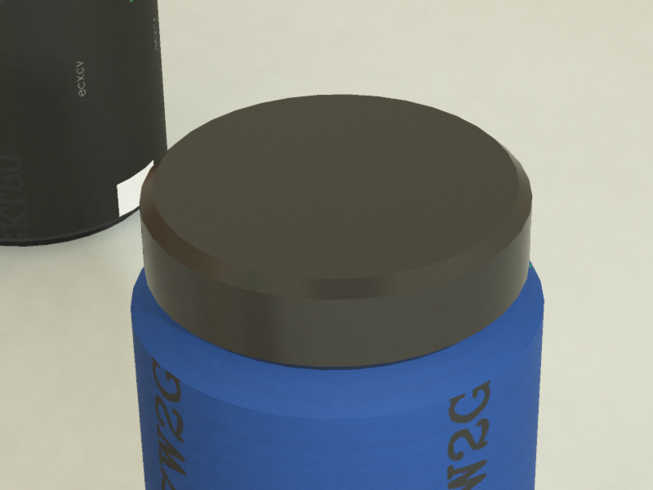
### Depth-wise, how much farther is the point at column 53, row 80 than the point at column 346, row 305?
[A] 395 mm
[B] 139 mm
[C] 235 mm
C

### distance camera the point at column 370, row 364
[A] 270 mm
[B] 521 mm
A

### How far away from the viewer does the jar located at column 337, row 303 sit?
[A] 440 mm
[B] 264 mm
B

